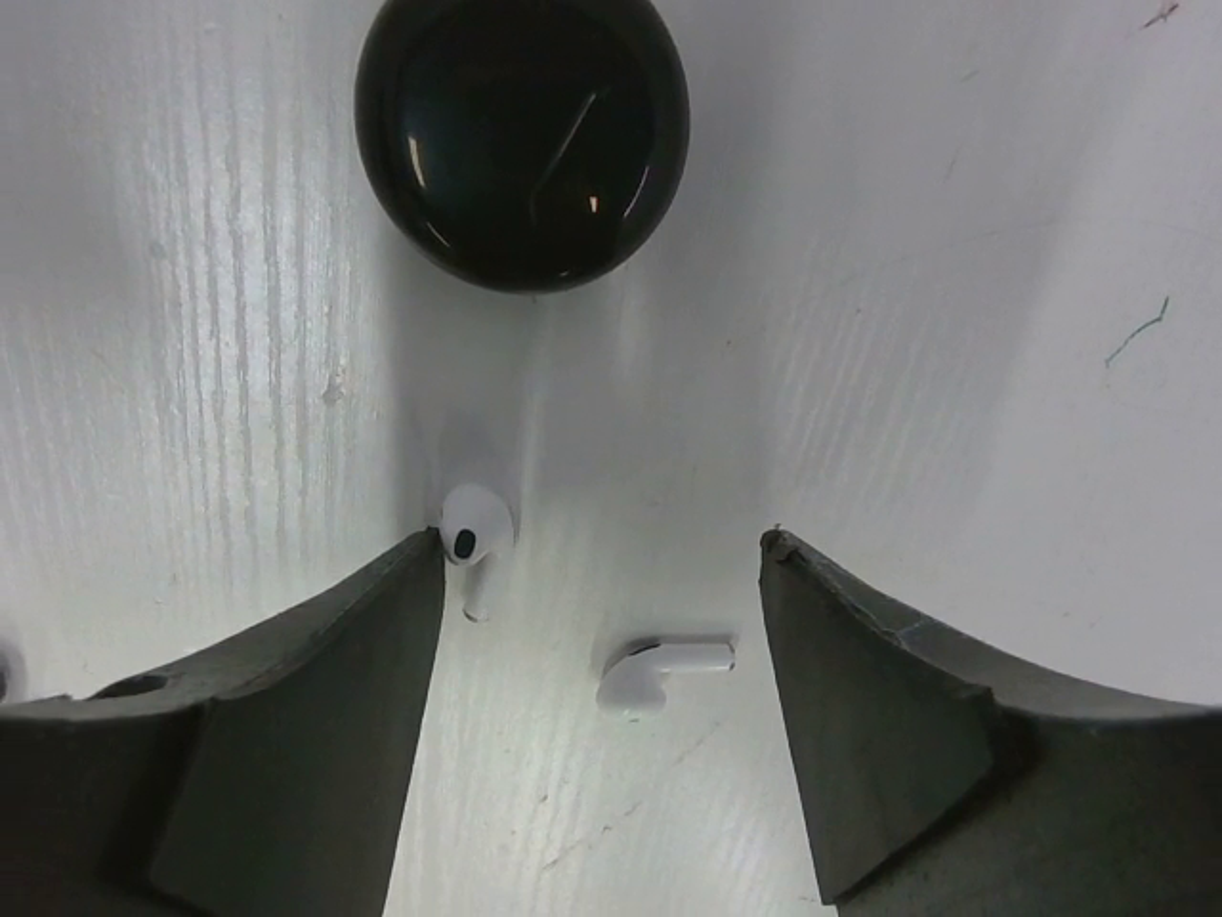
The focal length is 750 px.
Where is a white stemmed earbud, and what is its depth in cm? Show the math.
Location: (631, 688)
Edges: (598, 705), (724, 642)
Span in the image = sqrt((724 - 598)^2 + (705 - 642)^2) = 141 px
Physical span: about 3.3 cm
Depth = focal length * physical span / span in the image = 750 * 3.3 / 141 = 17.6 cm
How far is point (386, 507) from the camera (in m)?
0.15
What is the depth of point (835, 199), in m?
0.14
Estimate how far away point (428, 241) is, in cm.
11.1
